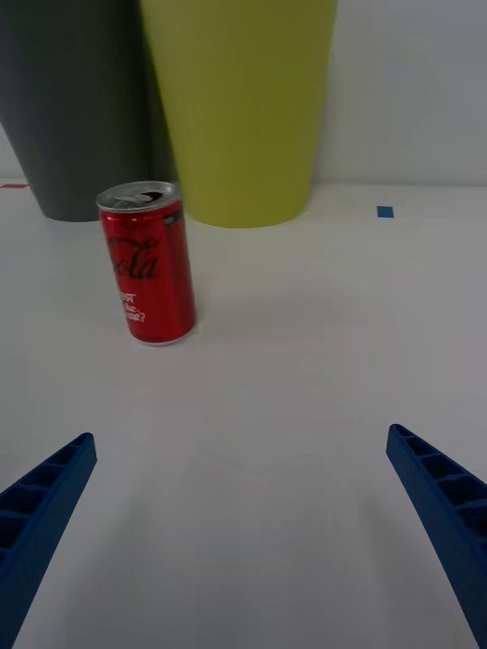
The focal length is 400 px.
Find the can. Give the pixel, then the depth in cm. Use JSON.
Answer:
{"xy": [147, 265], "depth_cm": 24.7}

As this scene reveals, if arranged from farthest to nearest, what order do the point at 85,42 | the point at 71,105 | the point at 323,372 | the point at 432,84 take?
the point at 432,84
the point at 71,105
the point at 85,42
the point at 323,372

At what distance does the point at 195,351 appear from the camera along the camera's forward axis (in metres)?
0.285

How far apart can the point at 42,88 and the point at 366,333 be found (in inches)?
15.50

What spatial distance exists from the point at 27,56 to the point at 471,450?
48.8cm

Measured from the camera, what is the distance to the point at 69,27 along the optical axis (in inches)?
14.46

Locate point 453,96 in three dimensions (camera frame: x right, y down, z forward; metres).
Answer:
(0.265, -0.286, 0.488)

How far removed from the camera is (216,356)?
0.280 m

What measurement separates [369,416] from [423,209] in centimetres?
35.6

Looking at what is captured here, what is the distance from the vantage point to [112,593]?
0.162 meters

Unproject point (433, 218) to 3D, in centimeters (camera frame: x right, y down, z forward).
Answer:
(22.7, -12.8, 46.4)

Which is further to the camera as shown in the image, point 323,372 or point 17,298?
point 17,298

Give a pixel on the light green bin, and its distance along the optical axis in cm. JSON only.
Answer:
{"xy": [238, 102], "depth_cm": 37.0}

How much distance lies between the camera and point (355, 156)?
547mm

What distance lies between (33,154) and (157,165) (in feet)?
0.602

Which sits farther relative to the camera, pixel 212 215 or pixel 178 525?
pixel 212 215

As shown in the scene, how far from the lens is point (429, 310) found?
0.316m

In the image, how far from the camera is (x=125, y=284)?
0.259 meters

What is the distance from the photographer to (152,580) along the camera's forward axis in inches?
6.51
